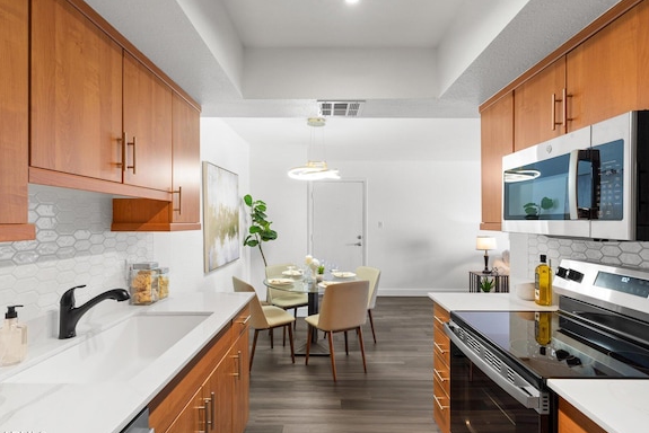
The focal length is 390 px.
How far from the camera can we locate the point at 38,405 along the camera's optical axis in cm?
102

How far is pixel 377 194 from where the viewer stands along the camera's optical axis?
6753 millimetres

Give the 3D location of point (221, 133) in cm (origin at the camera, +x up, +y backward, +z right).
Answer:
(90, -422, -111)

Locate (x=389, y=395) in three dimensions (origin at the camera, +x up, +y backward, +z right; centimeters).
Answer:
(-139, -301, 51)

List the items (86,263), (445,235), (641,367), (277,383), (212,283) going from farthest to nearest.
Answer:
(445,235) > (212,283) > (277,383) > (86,263) > (641,367)

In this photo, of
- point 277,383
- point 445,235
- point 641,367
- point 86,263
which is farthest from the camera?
point 445,235

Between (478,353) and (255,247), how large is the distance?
4.33 meters

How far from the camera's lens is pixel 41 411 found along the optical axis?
0.99 meters

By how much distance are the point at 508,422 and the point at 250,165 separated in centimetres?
491

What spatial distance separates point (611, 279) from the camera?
169 centimetres

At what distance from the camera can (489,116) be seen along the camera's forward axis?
2573mm

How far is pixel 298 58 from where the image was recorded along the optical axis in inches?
98.3

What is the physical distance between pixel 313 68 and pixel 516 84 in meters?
1.21

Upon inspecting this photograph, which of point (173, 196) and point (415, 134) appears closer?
point (173, 196)

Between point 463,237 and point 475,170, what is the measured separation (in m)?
1.18

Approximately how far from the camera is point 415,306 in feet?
19.7

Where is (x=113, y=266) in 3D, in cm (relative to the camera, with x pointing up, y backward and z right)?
(-27, -211, -114)

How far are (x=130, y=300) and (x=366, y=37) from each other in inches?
81.8

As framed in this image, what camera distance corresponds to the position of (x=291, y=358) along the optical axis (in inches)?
148

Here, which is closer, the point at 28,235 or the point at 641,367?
the point at 28,235

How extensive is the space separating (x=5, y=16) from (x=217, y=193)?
9.81 ft

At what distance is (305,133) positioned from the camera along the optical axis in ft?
15.8

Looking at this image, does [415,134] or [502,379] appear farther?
[415,134]
